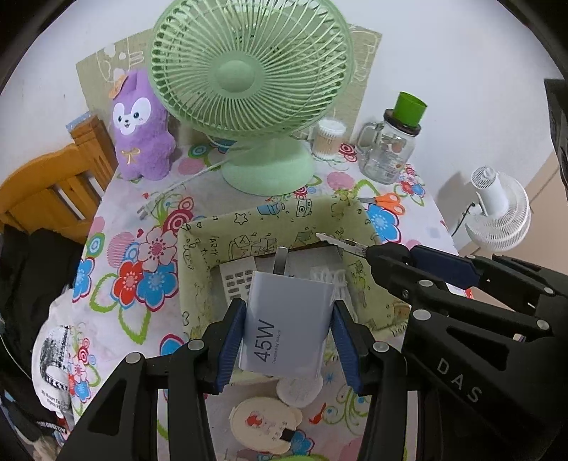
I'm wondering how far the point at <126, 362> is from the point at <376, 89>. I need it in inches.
21.2 in.

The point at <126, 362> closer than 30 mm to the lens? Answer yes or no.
No.

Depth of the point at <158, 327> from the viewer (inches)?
9.2 in.

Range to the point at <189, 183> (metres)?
0.356 m.

